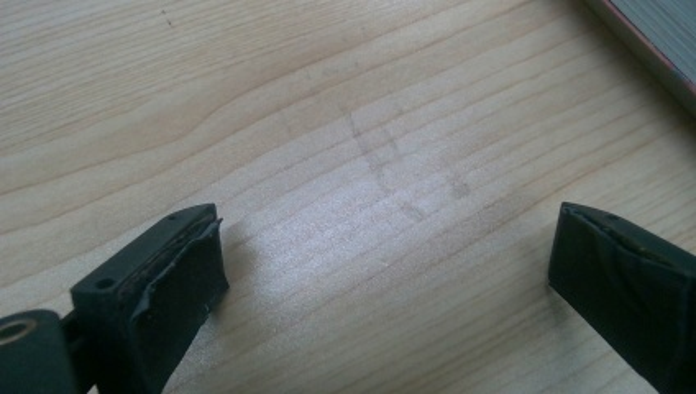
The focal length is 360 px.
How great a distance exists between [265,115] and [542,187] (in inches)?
3.52

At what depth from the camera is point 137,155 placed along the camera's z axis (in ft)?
0.360

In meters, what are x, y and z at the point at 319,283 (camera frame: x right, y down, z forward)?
(-0.008, 0.024, 0.099)

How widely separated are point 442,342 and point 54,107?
0.139m

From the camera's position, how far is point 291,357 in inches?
3.67

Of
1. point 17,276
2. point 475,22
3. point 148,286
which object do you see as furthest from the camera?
point 475,22

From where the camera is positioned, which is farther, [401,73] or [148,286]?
[401,73]

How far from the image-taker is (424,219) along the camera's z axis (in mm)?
105

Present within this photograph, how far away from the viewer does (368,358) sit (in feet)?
0.306

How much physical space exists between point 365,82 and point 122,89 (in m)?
0.080

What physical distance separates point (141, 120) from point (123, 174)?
1.9 centimetres

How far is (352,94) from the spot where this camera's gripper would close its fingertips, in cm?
4.1

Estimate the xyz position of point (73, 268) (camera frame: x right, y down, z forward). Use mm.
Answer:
(-77, 20, 99)

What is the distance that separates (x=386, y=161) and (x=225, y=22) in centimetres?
7.7

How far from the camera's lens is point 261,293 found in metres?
0.098

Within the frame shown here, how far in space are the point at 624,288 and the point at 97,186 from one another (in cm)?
13.4

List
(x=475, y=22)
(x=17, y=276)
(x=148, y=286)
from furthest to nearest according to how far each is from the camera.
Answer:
(x=475, y=22) → (x=17, y=276) → (x=148, y=286)

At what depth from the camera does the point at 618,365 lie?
9.3 cm

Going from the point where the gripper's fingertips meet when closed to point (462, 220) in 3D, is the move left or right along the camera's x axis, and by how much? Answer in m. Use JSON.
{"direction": "right", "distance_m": 0.023}

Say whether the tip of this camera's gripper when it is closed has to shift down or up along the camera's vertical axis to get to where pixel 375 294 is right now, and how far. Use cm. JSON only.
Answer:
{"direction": "down", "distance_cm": 2.1}

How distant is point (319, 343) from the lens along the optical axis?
94mm

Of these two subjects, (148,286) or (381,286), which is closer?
(148,286)

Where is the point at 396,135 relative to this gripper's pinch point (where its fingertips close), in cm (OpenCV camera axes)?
(0.5, -2.6, 0.0)

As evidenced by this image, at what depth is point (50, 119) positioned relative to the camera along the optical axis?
0.113m

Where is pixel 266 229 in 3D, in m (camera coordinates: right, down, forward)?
(-0.023, 0.010, 0.103)

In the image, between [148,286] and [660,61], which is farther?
[660,61]

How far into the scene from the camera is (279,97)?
116 millimetres
